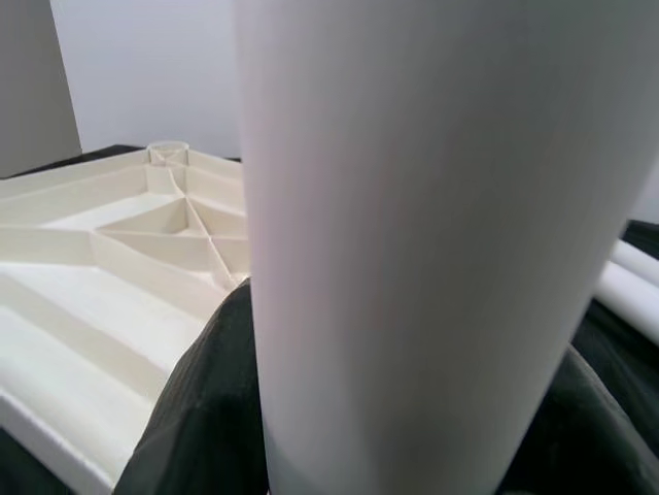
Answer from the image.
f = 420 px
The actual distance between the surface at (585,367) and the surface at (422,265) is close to 3.7 centimeters.
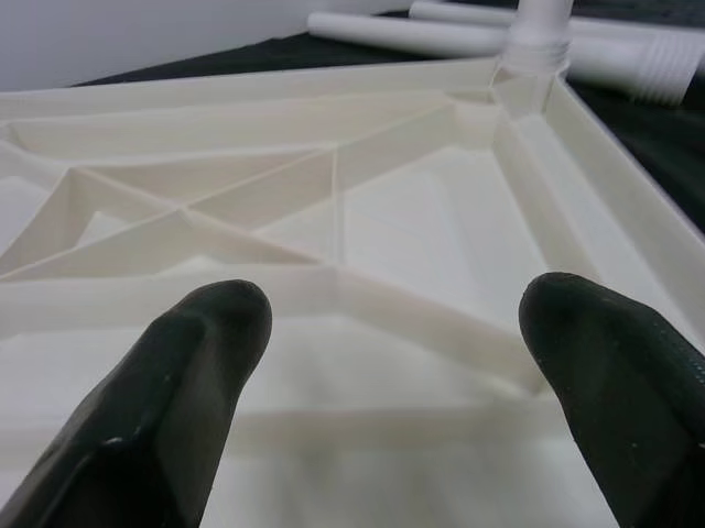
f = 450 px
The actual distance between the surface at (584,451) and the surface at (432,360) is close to 7.6 centimeters.
